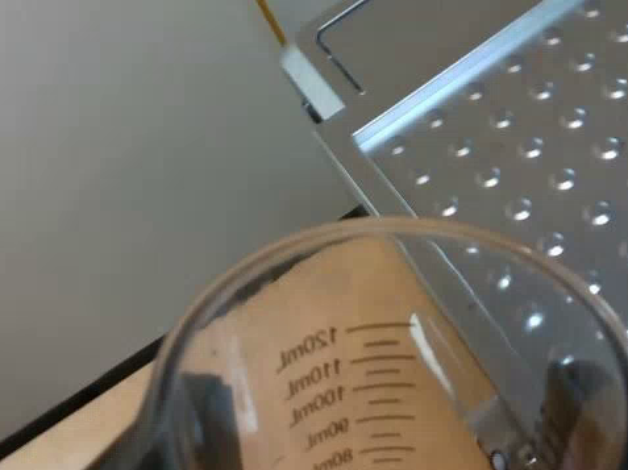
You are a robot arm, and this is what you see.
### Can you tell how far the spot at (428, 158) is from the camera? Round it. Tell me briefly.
The scene depth at the spot at (428, 158) is 0.30 metres.

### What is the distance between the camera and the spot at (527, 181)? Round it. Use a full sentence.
From the viewpoint of this photo, the spot at (527, 181) is 0.28 metres away.

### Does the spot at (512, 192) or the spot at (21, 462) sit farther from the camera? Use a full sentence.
Given the spot at (512, 192) and the spot at (21, 462), the farther one from the lens is the spot at (21, 462).

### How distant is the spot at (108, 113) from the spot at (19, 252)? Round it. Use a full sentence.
The 3D distance between the spot at (19, 252) and the spot at (108, 113) comes to 0.26 metres.

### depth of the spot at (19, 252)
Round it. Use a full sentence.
Relative to the camera, the spot at (19, 252) sits at a depth of 1.18 metres.

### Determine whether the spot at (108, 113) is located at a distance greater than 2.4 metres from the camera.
no

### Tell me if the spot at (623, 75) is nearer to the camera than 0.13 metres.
no

